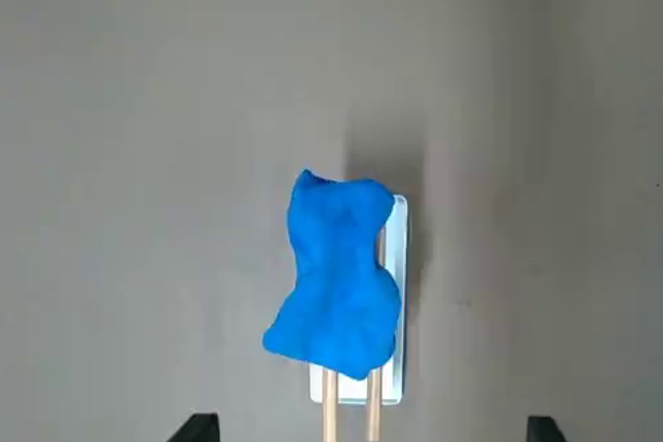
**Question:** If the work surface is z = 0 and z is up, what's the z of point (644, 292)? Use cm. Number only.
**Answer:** 0.0

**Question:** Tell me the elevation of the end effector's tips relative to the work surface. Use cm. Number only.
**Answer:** 43.3

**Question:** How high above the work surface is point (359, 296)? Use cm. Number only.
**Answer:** 16.5

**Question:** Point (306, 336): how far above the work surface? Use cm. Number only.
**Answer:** 17.2

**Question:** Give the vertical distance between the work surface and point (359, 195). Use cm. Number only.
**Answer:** 15.5

